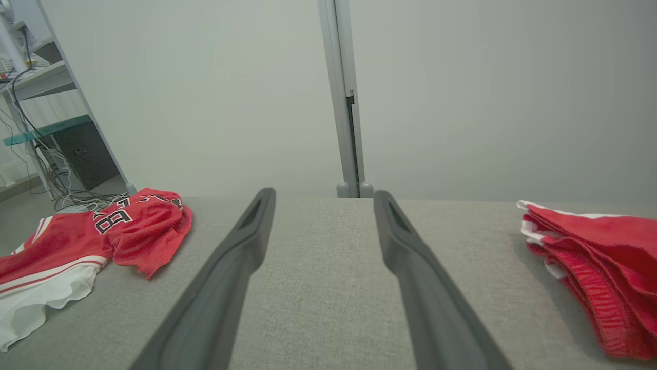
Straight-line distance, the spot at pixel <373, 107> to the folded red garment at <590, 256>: 0.52 meters.
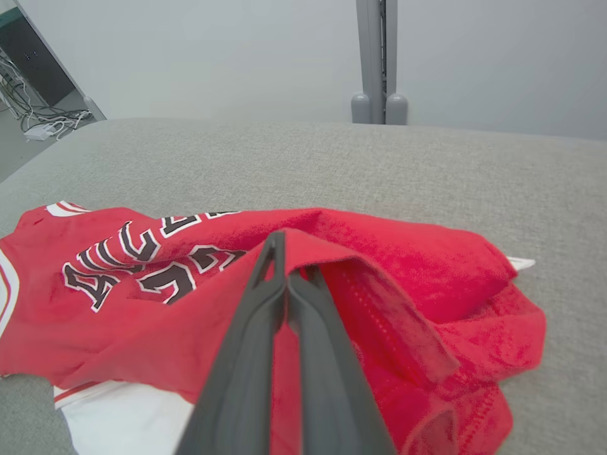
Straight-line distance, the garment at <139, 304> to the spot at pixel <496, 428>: 0.21 meters.
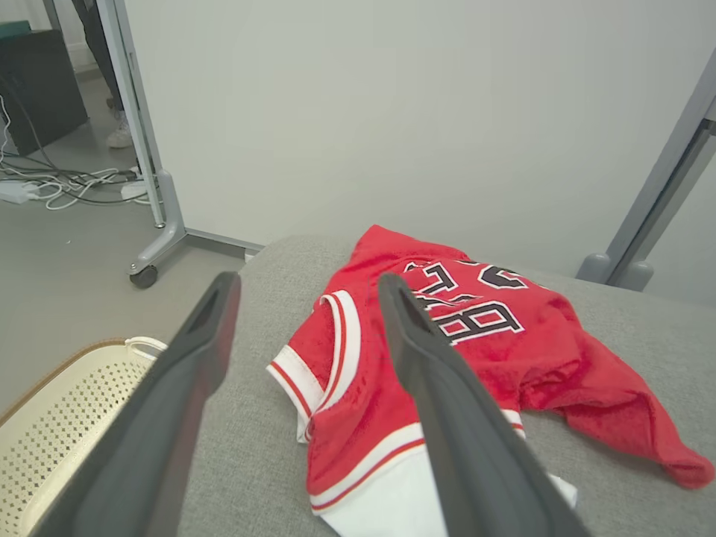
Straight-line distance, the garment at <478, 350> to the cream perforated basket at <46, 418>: 0.64 meters.
